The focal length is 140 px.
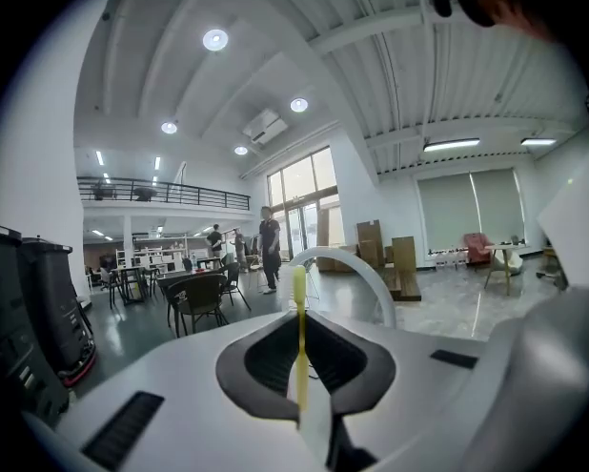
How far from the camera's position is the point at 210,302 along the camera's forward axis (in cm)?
103.9

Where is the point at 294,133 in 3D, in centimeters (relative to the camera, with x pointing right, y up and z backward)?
(-0.5, 365.4, -447.0)

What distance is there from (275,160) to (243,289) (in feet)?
15.727

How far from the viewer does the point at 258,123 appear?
3991mm

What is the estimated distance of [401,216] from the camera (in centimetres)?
339.7

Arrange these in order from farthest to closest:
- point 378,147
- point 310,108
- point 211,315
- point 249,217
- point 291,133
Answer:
point 249,217
point 291,133
point 310,108
point 378,147
point 211,315

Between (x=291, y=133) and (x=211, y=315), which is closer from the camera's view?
(x=211, y=315)

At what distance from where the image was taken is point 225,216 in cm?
542.6

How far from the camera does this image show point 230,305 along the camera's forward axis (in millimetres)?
1976

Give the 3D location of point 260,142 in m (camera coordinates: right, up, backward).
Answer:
(-1.329, 3.630, -4.961)

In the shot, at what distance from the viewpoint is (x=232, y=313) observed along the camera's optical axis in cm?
172.5

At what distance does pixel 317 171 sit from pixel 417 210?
3451 millimetres

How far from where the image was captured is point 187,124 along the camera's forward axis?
136.14 inches

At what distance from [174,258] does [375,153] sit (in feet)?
20.766

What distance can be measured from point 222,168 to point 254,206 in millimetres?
2146

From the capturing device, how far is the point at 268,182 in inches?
237.46

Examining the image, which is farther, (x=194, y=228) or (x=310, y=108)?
(x=194, y=228)

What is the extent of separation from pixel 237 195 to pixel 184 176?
2.298m

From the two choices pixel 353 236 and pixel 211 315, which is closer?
pixel 211 315

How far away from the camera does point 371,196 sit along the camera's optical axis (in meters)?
3.817

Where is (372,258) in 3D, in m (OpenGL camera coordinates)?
(2.056, -0.606, -3.486)

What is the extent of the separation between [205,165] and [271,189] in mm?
2842

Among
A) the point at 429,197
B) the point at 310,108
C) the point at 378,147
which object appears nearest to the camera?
the point at 378,147
